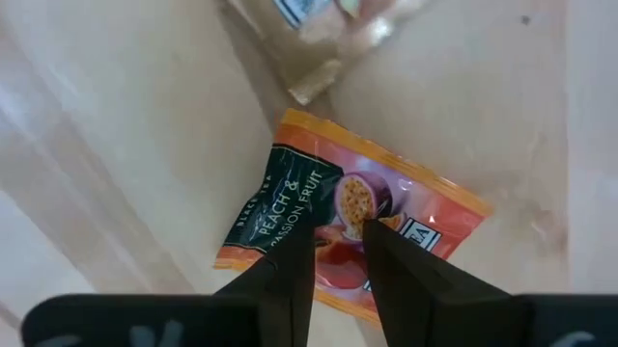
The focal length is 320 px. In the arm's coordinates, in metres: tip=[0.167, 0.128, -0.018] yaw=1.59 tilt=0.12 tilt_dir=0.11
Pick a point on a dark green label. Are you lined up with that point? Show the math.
Dark green label: at (294, 197)
Spot straight below the gripper: (340, 229)
Offset right in the picture ≈ -0.015 m
Offset up in the picture ≈ 0.017 m
Picture right, in the arm's axes = (cos(yaw), sin(yaw)) = (cos(1.59), sin(1.59)) = (-0.019, 1.000)
Picture up, in the arm's axes = (-sin(yaw), cos(yaw)) = (-1.000, -0.019)
Move = offset right * picture right + offset up * picture up = -0.015 * (-0.019, 1.000) + 0.017 * (-1.000, -0.019) = (-0.017, -0.015) m
Goal = tip + move = (0.167, 0.128) + (-0.017, -0.015) = (0.150, 0.113) m
Distance to move = sqrt((-0.017)^2 + (-0.015)^2) = 0.023 m
Lined up (within 0.02 m)? 0.023 >= 0.02, so no
